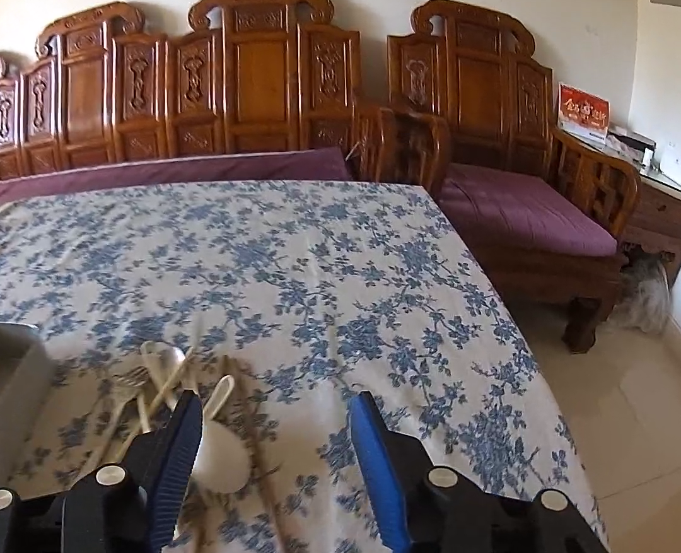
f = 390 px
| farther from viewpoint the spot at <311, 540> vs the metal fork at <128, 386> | The metal fork at <128, 386>. |
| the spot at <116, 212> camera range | 24.4 inches. |
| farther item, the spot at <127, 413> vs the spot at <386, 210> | The spot at <386, 210>. |
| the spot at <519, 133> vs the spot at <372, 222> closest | The spot at <372, 222>. |
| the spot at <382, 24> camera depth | 48.3 inches. |
